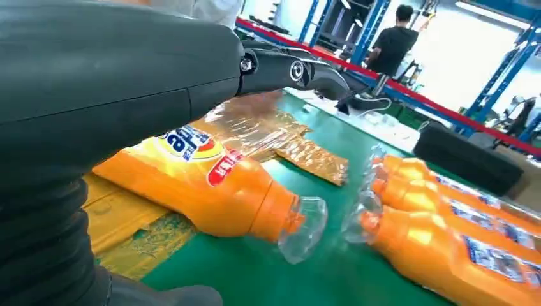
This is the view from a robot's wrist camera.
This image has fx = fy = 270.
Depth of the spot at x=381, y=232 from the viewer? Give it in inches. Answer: 10.7 in
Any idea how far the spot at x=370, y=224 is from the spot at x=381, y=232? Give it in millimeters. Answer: 13 mm
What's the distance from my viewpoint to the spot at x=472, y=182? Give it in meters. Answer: 0.664 m
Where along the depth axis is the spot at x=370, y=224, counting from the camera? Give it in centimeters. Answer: 27.5 cm
